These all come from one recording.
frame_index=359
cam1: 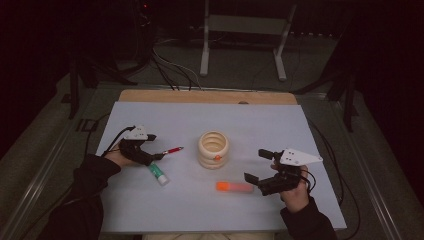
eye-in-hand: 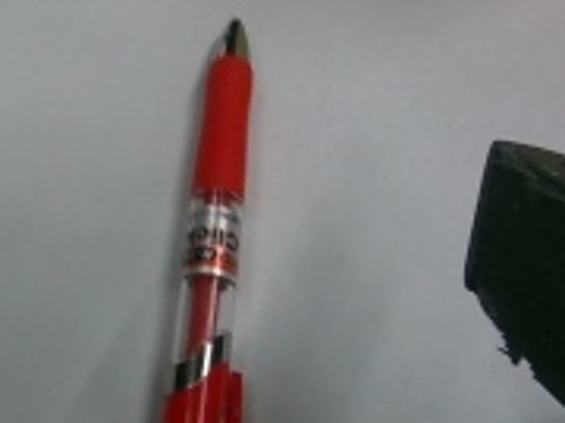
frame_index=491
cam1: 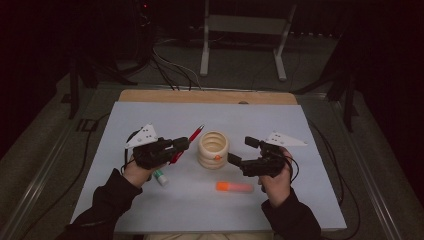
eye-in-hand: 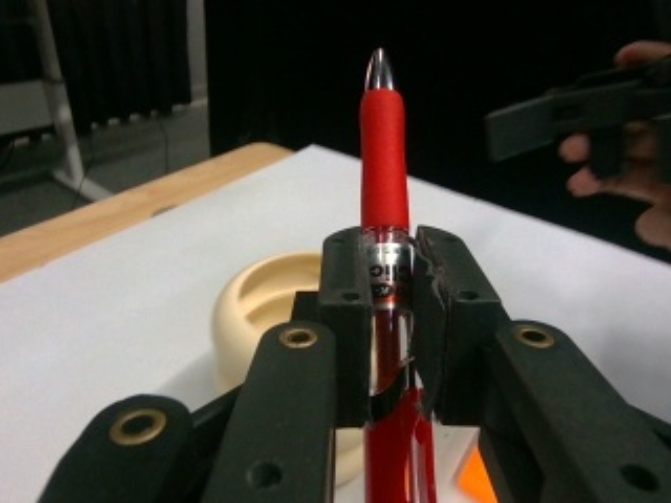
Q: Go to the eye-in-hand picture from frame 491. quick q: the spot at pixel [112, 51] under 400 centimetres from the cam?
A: Yep.
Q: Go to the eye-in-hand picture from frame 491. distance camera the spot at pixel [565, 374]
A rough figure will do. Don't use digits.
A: Six centimetres.
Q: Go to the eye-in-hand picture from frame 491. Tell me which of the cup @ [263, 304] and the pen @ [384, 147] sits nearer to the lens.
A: The pen.
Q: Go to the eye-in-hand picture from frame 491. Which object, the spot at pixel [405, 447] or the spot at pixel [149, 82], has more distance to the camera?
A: The spot at pixel [149, 82].
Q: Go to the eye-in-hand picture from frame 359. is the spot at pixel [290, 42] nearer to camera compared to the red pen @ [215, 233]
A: Nope.
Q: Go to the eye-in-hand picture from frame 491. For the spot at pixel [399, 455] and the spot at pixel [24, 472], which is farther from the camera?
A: The spot at pixel [24, 472].
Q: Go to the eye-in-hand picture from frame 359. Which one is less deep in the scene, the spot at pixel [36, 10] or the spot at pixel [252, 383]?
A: The spot at pixel [252, 383].
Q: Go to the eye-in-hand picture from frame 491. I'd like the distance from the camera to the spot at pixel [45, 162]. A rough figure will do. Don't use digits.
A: One hundred ninety-three centimetres.
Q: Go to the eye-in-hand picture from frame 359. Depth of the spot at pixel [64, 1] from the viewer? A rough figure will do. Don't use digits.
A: Eighteen centimetres.
